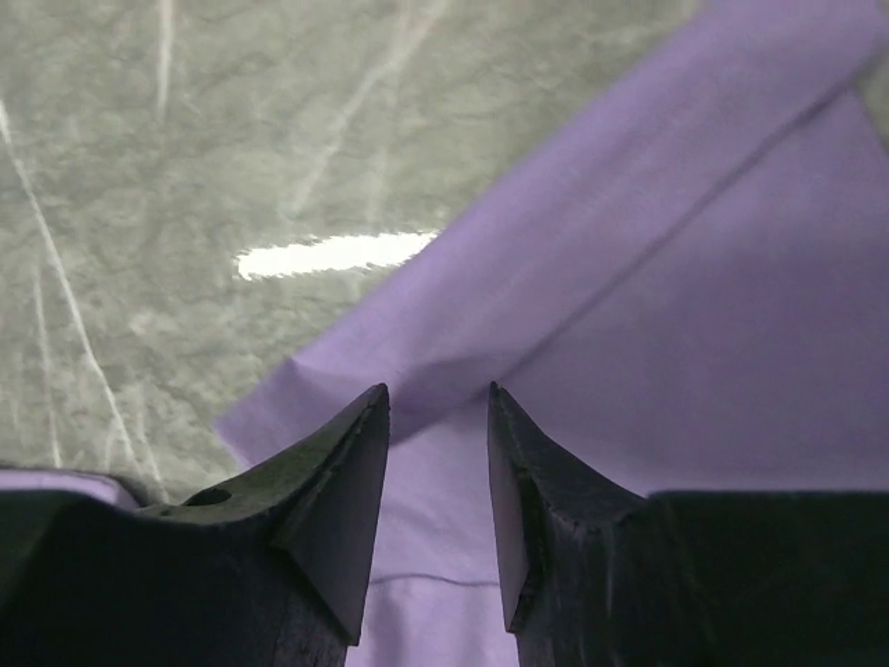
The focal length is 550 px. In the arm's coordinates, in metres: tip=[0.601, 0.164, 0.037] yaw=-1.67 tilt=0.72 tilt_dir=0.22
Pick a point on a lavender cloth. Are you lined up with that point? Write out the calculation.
Lavender cloth: at (671, 281)
Where the gripper would land if it went straight down: (445, 388)
Offset right in the image ~ 0.060 m
Offset up in the image ~ 0.032 m
Image right, in the arm's axes = (cos(yaw), sin(yaw)) = (cos(-1.67), sin(-1.67)) = (-0.099, -0.995)
Image up, in the arm's axes = (-sin(yaw), cos(yaw)) = (0.995, -0.099)
Move = offset right * image right + offset up * image up = 0.060 * (-0.099, -0.995) + 0.032 * (0.995, -0.099) = (0.026, -0.063) m
Target = tip + move = (0.601, 0.164) + (0.026, -0.063) = (0.627, 0.101) m
Distance to move = sqrt(0.026**2 + (-0.063)**2) = 0.068 m
Lined up (within 0.02 m)? 0.068 >= 0.02, so no
